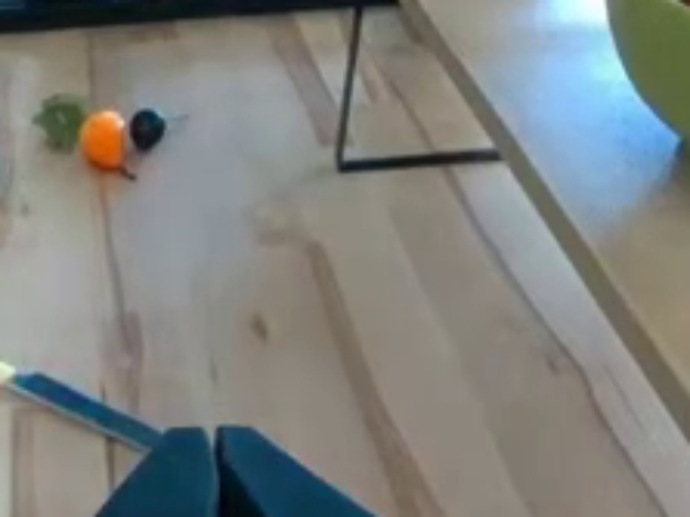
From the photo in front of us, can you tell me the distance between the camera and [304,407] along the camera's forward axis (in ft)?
1.561

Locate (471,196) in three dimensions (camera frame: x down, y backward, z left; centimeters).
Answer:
(-3.6, -62.8, -7.1)

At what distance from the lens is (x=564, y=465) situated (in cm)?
46.4

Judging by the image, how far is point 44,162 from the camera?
2.031 ft

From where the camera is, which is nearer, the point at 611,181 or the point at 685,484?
the point at 611,181

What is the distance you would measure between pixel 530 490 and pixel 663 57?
198 millimetres

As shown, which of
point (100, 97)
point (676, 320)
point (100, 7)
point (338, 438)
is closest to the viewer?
point (676, 320)

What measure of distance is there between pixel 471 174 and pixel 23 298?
28.6cm

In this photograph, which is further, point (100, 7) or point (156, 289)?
point (100, 7)

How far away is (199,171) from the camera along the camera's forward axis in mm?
627

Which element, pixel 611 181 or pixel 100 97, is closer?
pixel 611 181

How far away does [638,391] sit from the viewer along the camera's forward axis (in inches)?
19.96

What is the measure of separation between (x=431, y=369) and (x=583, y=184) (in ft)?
0.512

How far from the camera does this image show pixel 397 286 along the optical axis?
555mm

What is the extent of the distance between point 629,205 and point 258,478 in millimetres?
298

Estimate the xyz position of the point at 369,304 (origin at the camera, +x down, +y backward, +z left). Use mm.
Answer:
(25, -540, -10)

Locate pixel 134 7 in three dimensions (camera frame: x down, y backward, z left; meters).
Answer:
(-0.197, -0.782, 0.166)

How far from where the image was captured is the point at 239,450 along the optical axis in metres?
0.098

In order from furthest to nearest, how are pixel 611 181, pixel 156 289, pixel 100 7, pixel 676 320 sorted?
pixel 100 7
pixel 156 289
pixel 611 181
pixel 676 320

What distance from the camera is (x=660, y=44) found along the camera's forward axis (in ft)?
1.102

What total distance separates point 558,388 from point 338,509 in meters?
0.432

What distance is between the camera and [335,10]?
82.4cm

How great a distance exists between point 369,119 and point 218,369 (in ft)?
0.847
